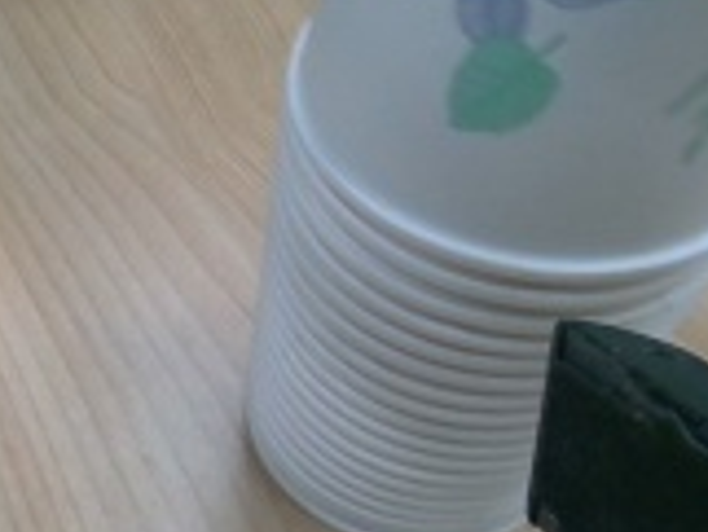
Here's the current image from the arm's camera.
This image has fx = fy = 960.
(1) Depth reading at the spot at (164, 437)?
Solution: 0.214 metres
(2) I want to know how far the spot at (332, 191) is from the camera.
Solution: 0.143 metres
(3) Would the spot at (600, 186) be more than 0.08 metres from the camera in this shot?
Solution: yes
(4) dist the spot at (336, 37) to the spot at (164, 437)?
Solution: 0.114 metres
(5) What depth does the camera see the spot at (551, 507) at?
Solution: 0.101 metres
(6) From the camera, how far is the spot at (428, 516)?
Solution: 0.194 metres
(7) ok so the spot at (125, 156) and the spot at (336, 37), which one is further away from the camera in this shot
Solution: the spot at (125, 156)
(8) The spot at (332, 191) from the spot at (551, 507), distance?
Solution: 0.059 metres
